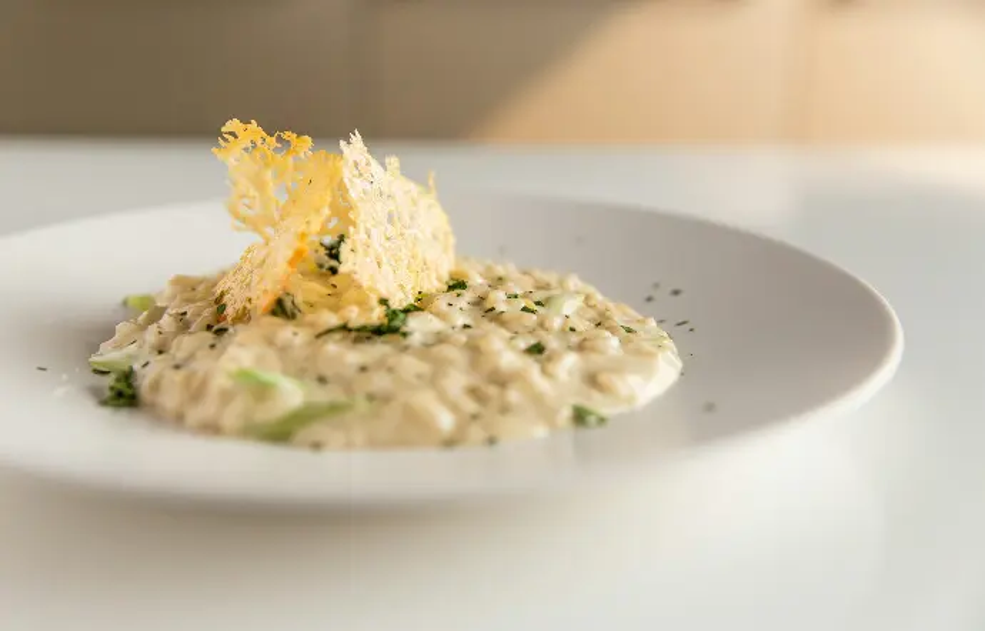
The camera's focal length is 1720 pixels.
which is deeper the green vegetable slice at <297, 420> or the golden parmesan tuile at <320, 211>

The golden parmesan tuile, I'd say.

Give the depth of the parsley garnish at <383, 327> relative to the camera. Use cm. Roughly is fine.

Its depth is about 43 cm.

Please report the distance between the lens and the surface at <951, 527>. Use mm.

That's 400 mm.

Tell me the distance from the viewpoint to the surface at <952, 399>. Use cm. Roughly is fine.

About 48 cm.

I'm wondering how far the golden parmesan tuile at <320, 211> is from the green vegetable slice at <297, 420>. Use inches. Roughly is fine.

~3 in

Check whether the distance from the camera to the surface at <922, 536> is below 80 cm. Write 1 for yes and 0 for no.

1

